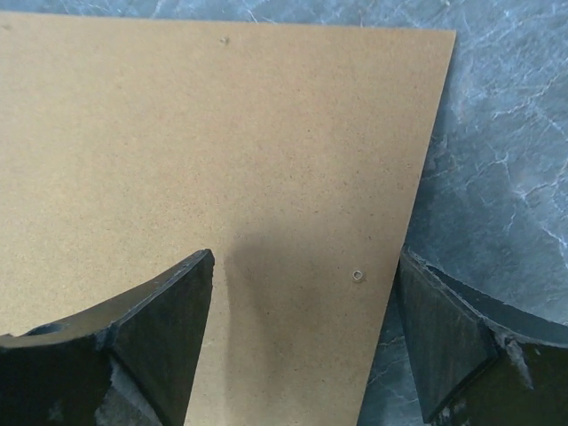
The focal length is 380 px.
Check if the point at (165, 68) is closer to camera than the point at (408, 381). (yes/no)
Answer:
No.
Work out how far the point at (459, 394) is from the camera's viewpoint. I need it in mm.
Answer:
About 83 millimetres.
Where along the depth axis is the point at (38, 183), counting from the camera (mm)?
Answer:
About 226 millimetres.
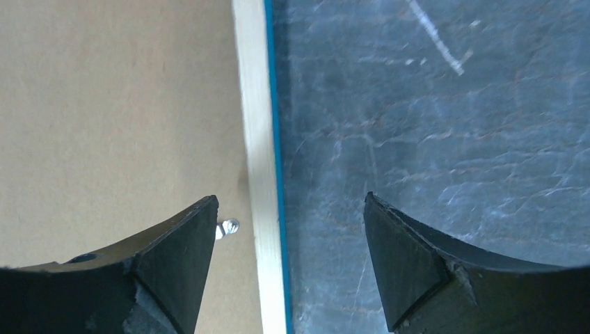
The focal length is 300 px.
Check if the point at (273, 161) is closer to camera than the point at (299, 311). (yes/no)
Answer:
Yes.
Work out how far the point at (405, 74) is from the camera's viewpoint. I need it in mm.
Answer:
About 157 millimetres.
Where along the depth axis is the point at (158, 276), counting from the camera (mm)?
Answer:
About 83 millimetres.
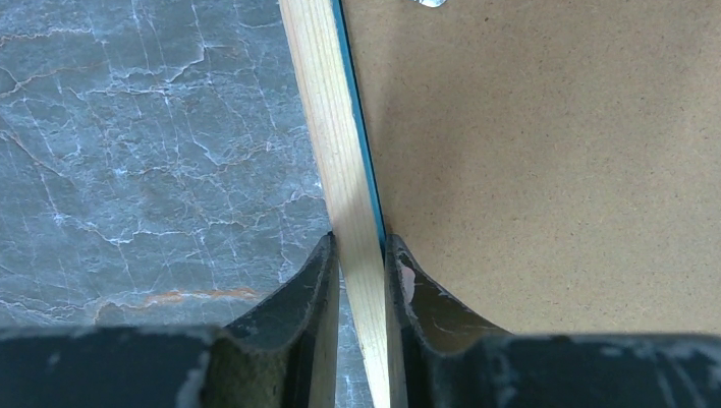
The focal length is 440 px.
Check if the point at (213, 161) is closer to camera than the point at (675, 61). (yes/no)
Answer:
No.
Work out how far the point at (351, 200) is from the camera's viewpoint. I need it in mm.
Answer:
About 149 millimetres.
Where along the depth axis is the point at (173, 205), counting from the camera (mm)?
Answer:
About 172 millimetres.
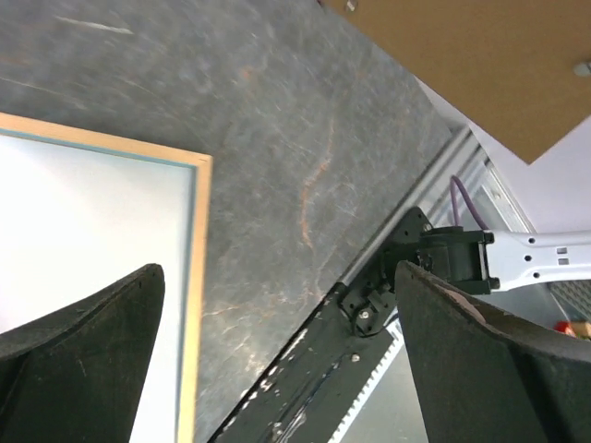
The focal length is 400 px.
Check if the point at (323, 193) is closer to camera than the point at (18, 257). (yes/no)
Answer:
No.
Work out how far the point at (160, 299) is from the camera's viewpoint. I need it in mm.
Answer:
About 142 millimetres.
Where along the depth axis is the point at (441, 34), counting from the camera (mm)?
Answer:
About 260 millimetres.
